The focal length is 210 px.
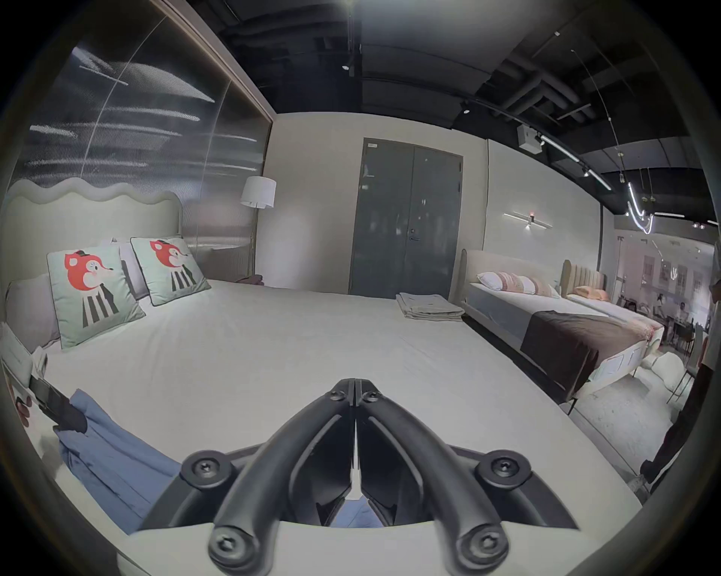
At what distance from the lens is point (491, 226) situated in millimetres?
2680

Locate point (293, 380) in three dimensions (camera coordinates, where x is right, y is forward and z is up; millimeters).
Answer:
(-154, 446, -209)

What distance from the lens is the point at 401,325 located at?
2.835 ft

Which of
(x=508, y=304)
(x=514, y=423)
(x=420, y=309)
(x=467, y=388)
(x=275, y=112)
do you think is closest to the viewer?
(x=514, y=423)

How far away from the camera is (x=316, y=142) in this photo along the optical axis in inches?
97.23

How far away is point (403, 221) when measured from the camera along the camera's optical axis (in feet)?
8.894

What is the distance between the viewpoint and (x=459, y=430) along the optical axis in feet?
1.068

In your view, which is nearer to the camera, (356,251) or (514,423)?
(514,423)

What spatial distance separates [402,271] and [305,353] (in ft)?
7.969

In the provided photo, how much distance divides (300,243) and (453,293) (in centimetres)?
226.3

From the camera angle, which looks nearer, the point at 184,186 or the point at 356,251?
the point at 184,186

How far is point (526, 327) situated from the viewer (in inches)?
55.07

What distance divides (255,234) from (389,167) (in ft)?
6.751

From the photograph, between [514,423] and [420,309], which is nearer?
[514,423]

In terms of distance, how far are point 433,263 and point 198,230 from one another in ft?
9.249

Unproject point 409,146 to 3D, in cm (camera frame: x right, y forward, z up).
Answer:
(68.6, 248.4, 198.5)

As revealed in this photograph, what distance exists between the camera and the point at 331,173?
2568 mm

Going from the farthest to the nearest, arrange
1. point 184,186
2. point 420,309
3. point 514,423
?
point 184,186, point 420,309, point 514,423

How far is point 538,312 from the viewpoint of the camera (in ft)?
4.347

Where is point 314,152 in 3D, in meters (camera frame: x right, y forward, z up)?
(-0.638, 2.499, 1.888)

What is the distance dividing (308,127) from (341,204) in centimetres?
131.6

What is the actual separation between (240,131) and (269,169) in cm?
79.1

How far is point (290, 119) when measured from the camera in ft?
7.798
